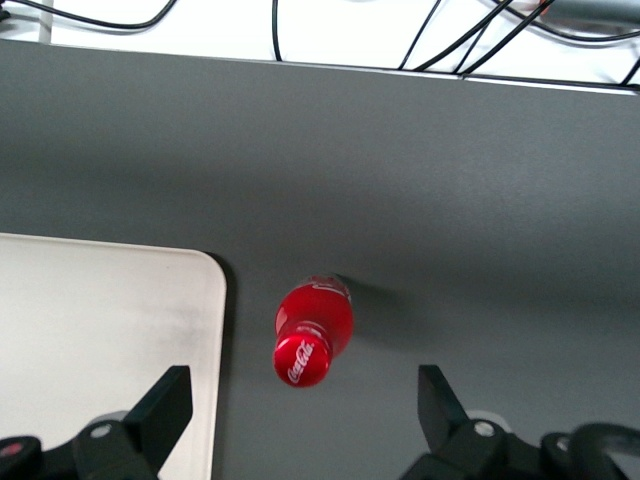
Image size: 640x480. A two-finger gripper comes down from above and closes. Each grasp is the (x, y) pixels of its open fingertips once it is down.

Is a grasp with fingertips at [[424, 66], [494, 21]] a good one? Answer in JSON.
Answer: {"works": true}

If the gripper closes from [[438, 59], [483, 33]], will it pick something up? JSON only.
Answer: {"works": true}

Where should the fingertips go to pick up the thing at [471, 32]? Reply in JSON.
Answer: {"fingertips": [[451, 32], [468, 59]]}

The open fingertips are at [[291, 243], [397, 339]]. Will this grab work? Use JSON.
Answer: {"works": false, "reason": "misses"}

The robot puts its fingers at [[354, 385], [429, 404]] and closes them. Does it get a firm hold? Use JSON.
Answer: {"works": false, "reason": "misses"}

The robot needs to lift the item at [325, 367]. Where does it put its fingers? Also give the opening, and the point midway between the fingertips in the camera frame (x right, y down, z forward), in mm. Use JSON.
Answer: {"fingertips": [[264, 320], [353, 342]], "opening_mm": 50, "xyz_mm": [-9, 49, 207]}

